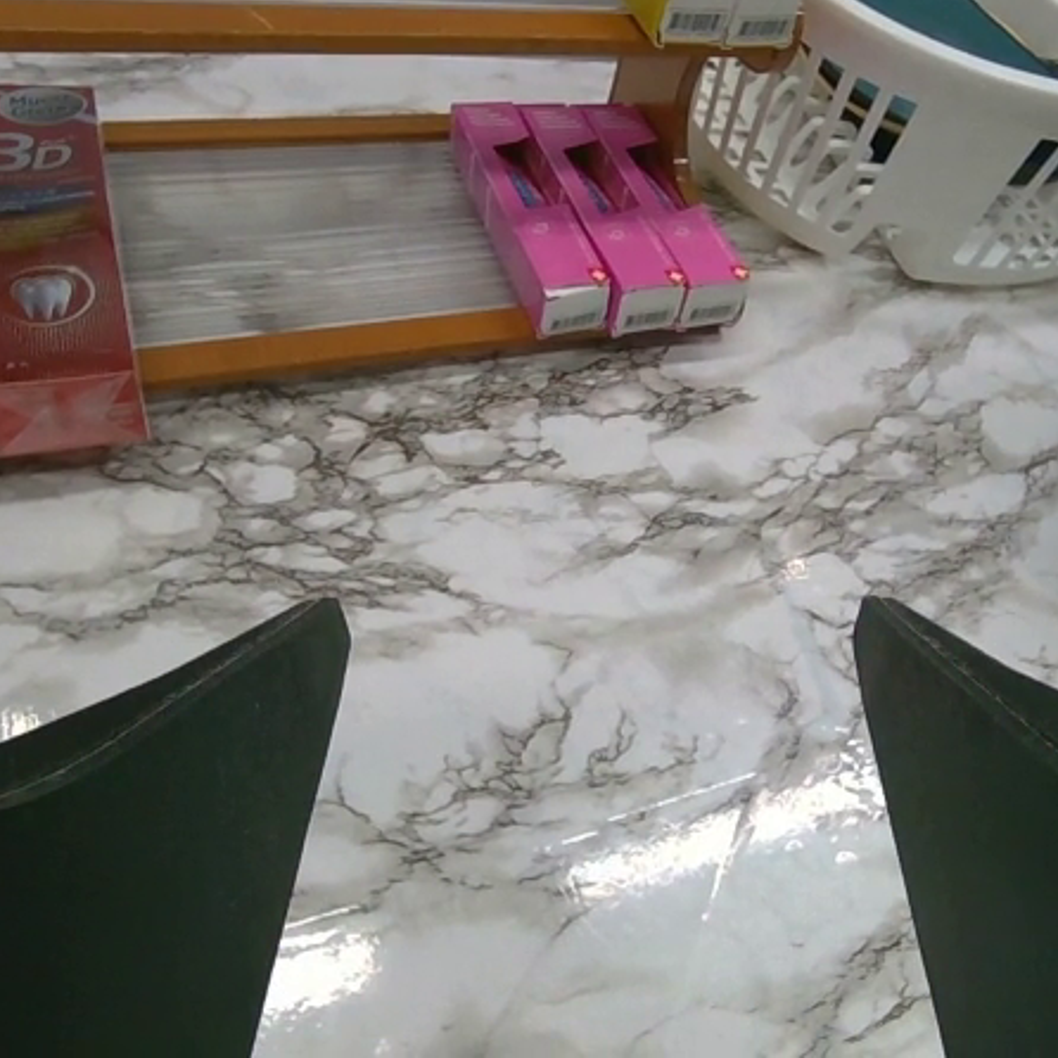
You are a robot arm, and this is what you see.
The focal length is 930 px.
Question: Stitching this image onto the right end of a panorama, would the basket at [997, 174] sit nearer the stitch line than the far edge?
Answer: no

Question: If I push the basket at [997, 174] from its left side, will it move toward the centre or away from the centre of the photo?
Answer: away from the centre

